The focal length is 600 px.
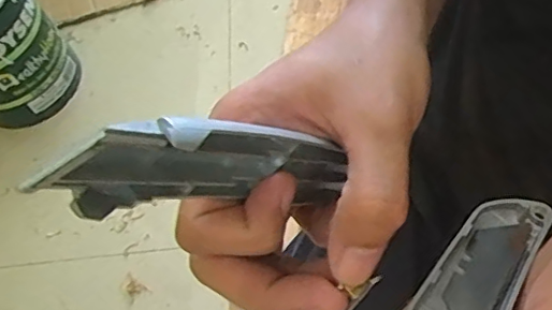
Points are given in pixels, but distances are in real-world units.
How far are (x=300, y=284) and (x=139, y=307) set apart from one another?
1.982 feet

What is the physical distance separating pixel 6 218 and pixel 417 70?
0.752m

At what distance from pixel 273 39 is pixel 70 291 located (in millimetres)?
446

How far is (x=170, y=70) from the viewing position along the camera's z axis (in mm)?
919

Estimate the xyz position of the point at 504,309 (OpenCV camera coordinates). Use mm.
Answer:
(78, 53, 201)

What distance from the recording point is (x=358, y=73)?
0.644ft

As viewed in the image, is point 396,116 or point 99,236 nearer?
point 396,116

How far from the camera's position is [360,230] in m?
0.176

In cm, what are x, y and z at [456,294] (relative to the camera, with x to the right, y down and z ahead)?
(6.4, 5.0, 21.0)

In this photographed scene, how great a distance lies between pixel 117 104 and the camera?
0.904 metres

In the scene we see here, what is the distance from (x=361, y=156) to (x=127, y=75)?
0.797 metres

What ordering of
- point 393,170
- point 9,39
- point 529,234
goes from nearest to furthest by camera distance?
point 393,170, point 529,234, point 9,39

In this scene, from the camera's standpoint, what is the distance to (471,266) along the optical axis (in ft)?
0.709

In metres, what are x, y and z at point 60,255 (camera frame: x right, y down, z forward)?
(-0.278, 0.131, 0.814)

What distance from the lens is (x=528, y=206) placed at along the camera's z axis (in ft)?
0.745

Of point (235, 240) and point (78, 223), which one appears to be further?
point (78, 223)

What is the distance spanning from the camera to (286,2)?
937mm

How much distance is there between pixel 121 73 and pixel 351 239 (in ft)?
2.647

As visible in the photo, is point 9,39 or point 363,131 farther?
point 9,39

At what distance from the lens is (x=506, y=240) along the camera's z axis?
0.726 ft

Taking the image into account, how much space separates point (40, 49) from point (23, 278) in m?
0.299

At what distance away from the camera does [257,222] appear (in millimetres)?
184

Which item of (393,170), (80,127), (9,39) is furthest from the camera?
(80,127)
